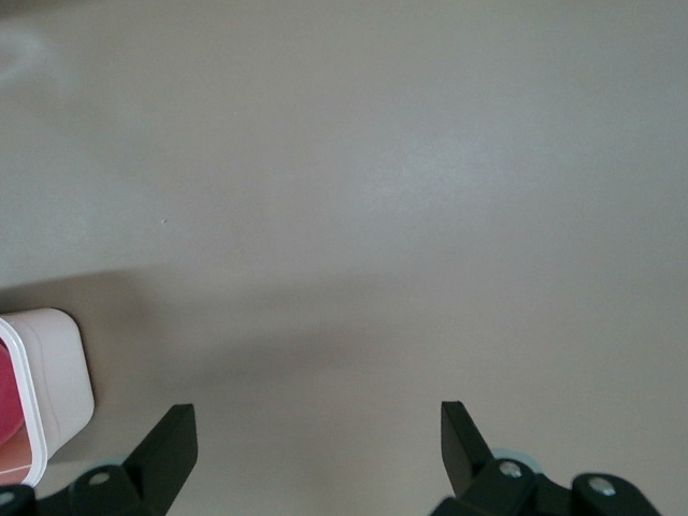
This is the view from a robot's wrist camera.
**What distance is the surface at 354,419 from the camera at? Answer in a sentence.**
The estimated depth of the surface at 354,419 from the camera is 61.8cm.

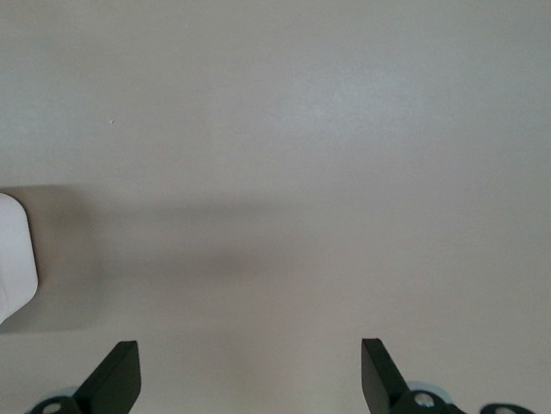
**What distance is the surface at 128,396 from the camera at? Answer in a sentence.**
The estimated depth of the surface at 128,396 from the camera is 15.0cm.

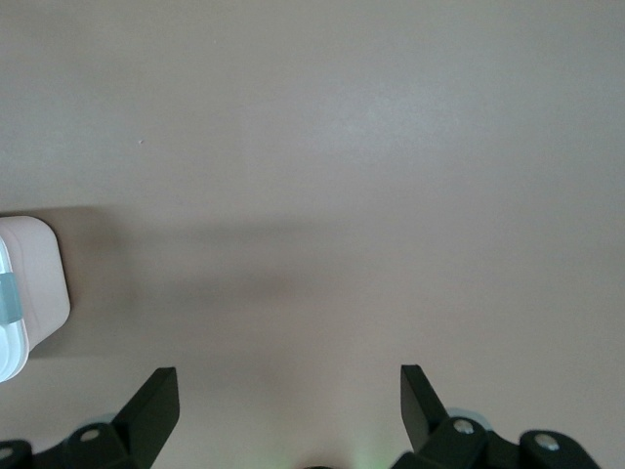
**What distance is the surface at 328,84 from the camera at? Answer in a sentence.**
The estimated depth of the surface at 328,84 from the camera is 55.9cm.

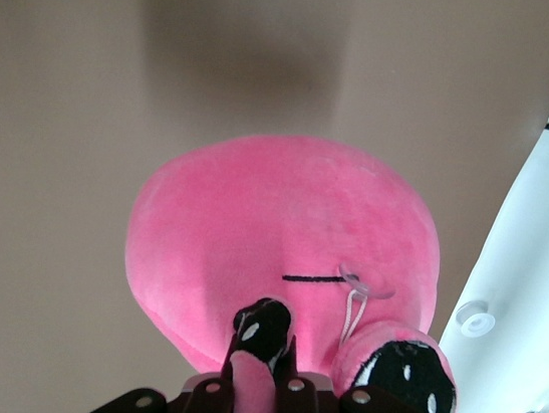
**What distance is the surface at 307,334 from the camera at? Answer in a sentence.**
The estimated depth of the surface at 307,334 from the camera is 17.2cm.

